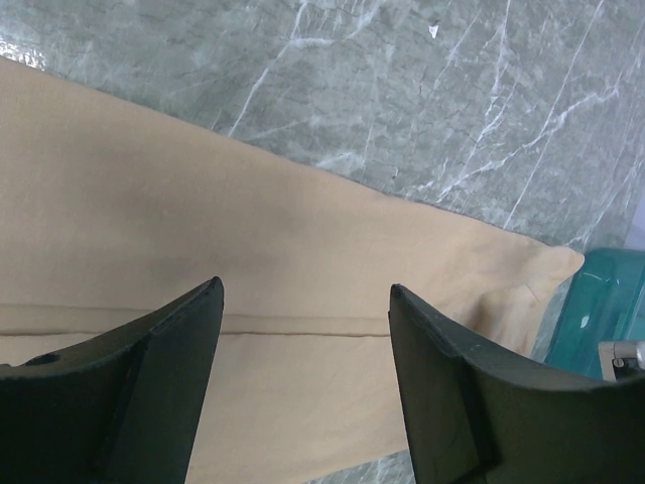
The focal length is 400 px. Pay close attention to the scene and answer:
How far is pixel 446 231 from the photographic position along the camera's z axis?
339 mm

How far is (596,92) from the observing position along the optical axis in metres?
0.459

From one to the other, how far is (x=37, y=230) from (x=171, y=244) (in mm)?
58

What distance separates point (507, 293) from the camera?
445mm

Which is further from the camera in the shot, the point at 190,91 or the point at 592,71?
the point at 592,71

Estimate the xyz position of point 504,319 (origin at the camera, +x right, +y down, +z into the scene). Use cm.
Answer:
(21.2, 8.6, 45.4)

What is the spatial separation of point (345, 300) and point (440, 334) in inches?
7.60

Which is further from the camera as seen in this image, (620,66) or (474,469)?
(620,66)

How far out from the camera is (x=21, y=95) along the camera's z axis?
154mm

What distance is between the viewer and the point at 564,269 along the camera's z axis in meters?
0.496

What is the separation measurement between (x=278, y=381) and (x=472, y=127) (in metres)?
0.256

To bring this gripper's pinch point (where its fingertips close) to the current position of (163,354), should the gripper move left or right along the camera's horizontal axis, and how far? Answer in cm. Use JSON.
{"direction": "left", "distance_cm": 3.2}

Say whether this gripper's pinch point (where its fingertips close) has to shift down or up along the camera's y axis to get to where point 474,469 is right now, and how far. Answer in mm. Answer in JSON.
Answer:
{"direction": "down", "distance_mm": 23}

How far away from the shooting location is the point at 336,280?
0.907 ft

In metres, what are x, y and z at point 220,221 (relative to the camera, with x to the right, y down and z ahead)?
(-0.055, -0.013, 0.217)

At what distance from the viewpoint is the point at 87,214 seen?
17.8 centimetres

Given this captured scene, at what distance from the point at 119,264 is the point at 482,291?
0.346 meters

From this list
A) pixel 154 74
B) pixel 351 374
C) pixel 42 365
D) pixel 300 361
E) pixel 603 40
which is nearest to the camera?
pixel 42 365

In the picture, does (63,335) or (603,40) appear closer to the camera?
(63,335)

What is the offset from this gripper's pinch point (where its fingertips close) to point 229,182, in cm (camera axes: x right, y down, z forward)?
(-4.4, -5.2, 6.5)

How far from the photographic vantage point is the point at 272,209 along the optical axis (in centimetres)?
23.4

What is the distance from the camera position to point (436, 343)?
90mm

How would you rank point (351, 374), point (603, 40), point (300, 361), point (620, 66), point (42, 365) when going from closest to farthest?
point (42, 365) < point (300, 361) < point (351, 374) < point (603, 40) < point (620, 66)

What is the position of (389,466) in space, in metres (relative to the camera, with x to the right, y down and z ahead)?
(0.068, 0.219, 0.387)

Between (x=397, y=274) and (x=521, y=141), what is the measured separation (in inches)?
7.77

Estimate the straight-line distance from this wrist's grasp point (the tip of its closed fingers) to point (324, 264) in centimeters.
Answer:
11.8

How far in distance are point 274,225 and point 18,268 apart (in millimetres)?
126
